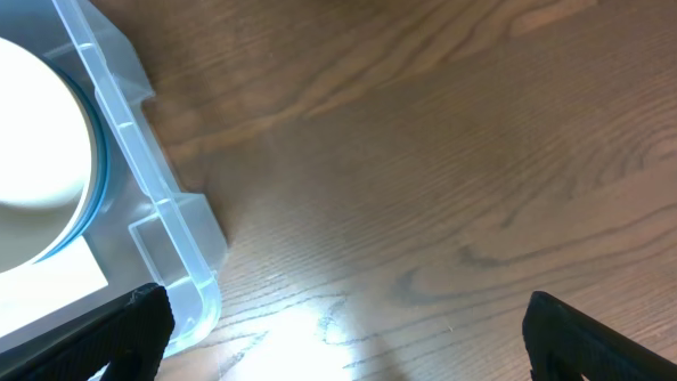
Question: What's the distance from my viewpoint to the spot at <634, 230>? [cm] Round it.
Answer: Approximately 38 centimetres.

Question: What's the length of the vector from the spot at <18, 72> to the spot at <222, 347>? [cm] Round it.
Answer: Approximately 28 centimetres.

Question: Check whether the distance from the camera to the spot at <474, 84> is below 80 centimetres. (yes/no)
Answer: Yes.

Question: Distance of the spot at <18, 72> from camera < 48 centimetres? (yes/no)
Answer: Yes.

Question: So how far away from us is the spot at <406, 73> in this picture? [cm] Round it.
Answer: Approximately 36 centimetres.

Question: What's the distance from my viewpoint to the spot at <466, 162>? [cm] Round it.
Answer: Approximately 37 centimetres.

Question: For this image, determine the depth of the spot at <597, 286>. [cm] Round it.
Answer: Approximately 39 centimetres.

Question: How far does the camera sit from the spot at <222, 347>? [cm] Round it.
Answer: Approximately 36 centimetres.

